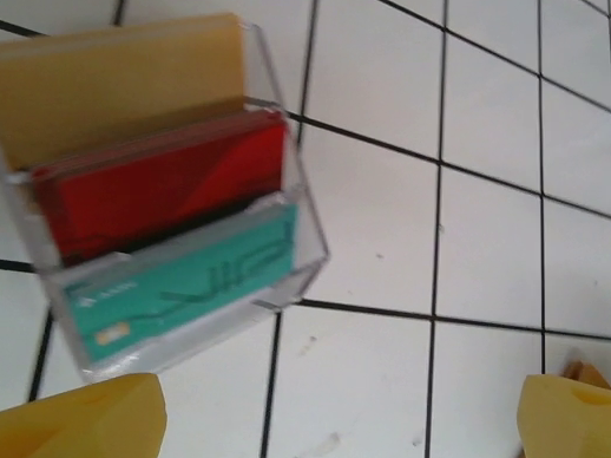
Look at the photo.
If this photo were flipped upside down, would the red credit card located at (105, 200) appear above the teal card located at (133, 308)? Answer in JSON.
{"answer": "no"}

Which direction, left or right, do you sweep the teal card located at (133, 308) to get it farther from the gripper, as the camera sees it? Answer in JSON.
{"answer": "left"}

